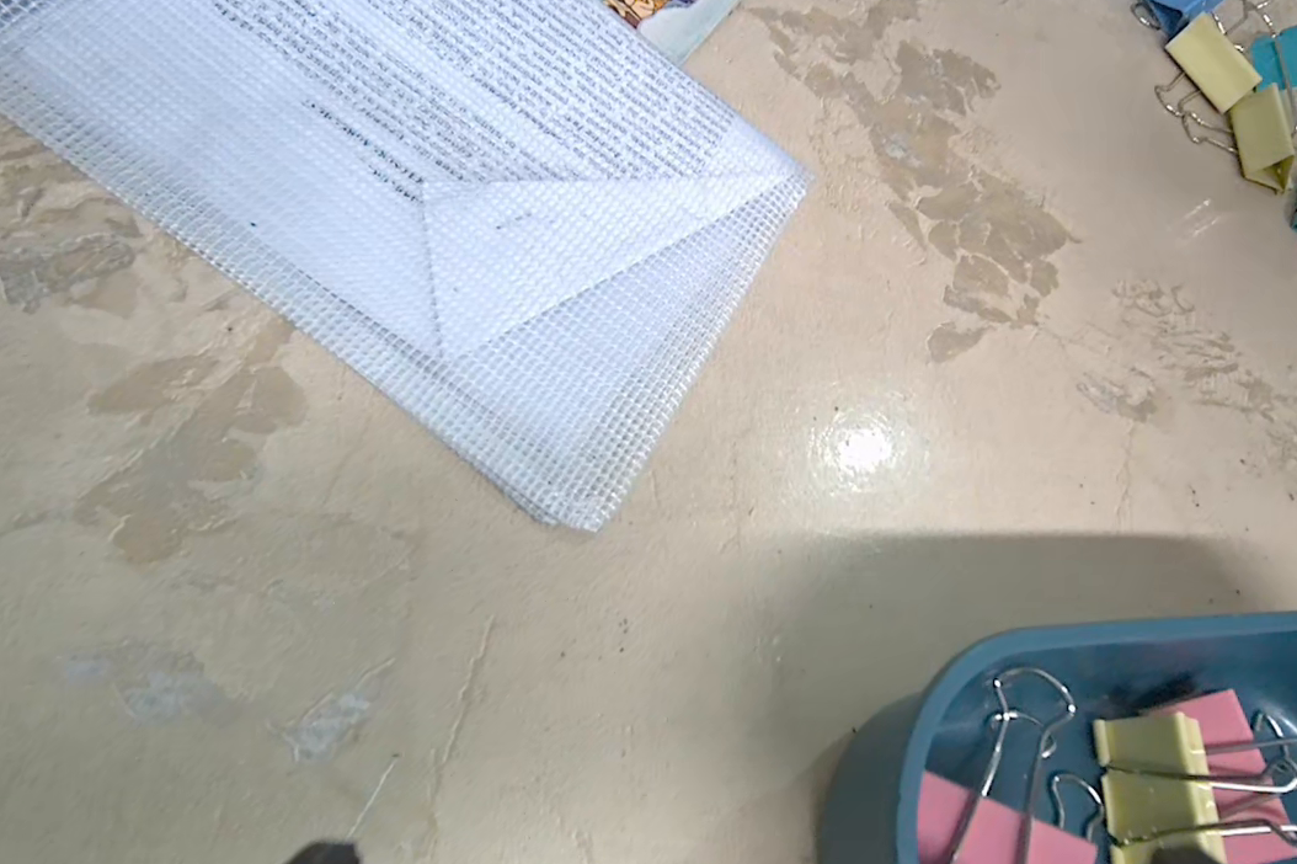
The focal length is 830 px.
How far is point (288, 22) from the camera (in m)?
0.260
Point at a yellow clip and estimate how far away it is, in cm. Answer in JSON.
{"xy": [1206, 54], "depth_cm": 48.2}
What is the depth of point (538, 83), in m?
0.282
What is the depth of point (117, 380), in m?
0.212
